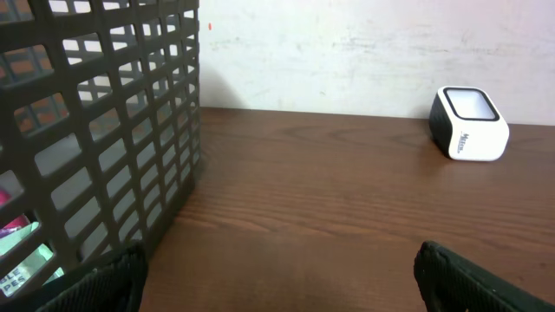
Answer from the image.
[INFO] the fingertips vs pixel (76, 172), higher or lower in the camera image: lower
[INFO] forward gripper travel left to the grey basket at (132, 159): 118 millimeters
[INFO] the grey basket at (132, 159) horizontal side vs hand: left
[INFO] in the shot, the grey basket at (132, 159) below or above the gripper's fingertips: above
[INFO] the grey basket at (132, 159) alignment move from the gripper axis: left 111 millimeters, down 23 millimeters
